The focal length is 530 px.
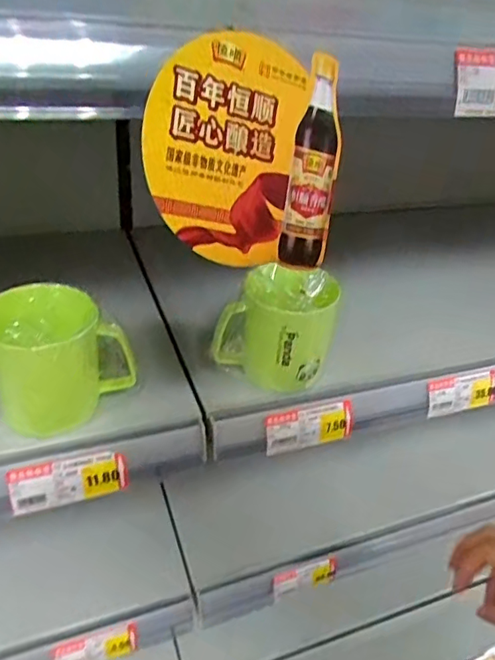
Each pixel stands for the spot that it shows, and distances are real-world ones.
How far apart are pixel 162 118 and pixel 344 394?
363 millimetres

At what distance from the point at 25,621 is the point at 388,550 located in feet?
1.590

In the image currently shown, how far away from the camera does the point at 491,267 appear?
0.806 meters

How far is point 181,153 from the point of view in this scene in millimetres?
219

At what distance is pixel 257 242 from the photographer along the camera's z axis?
24.6 centimetres

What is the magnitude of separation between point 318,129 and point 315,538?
29.26 inches

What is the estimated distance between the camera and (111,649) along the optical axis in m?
0.602

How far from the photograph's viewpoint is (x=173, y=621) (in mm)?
634

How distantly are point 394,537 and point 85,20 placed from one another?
0.784 metres

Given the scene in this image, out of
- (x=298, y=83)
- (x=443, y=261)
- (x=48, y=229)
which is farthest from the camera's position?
(x=443, y=261)

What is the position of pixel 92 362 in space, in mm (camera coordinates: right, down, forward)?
(-126, 26, 430)

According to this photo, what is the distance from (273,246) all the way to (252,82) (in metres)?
0.071

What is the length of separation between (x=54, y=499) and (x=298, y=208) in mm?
314

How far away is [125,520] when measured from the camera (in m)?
0.725

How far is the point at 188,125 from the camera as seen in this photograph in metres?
0.218

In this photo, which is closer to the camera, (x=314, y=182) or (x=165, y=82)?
(x=165, y=82)

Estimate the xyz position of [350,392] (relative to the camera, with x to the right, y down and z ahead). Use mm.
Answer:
(102, 61, 522)

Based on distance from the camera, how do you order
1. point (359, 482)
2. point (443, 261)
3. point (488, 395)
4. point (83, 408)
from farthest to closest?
point (359, 482)
point (443, 261)
point (488, 395)
point (83, 408)

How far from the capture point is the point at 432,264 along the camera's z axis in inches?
31.65

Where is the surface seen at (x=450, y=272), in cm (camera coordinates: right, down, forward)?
(31.2, -8.8, 81.4)

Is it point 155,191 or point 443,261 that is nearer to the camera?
point 155,191

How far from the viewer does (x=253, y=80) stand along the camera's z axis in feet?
0.749

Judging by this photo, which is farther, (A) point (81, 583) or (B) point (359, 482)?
(B) point (359, 482)
